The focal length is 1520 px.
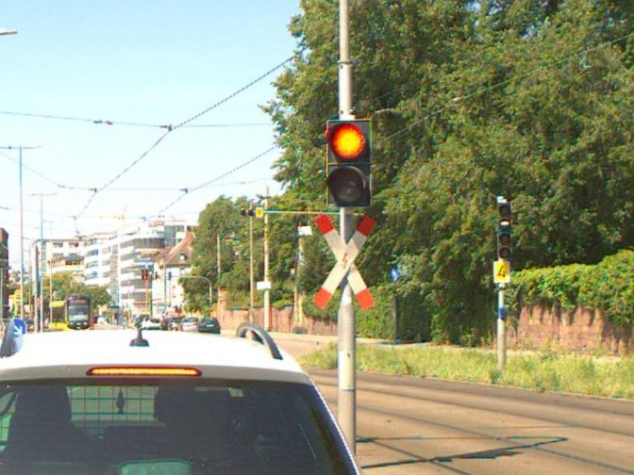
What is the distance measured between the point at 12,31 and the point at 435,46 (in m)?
17.4

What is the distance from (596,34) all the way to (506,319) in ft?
33.2

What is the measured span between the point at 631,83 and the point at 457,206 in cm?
675

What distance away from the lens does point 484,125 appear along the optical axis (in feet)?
182

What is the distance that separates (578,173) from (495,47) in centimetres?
485

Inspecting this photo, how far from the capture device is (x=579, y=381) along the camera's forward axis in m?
26.2

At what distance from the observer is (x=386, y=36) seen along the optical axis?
183 ft

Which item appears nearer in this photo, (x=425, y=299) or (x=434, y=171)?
(x=434, y=171)

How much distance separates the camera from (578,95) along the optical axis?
52.3m

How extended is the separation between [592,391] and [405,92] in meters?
35.6

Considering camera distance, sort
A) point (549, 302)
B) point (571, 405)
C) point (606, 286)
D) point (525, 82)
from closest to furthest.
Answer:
point (571, 405)
point (606, 286)
point (549, 302)
point (525, 82)

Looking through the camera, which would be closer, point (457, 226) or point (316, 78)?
point (457, 226)

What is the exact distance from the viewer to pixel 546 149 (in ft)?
174

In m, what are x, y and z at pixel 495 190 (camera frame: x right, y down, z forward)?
(6.00, -1.48, 53.15)

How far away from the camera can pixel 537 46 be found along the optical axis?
174ft

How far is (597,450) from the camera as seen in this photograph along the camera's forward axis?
1551 centimetres

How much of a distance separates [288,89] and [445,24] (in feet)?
23.3

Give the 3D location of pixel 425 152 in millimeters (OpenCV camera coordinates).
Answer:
(3877, -2971, 56976)

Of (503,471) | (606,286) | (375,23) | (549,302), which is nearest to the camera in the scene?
(503,471)

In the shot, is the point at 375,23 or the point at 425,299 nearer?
the point at 375,23

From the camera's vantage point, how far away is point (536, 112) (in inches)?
2172

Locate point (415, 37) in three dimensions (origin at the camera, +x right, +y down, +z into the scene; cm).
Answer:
(367, -724, 5946)

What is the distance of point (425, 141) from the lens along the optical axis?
56.5 metres
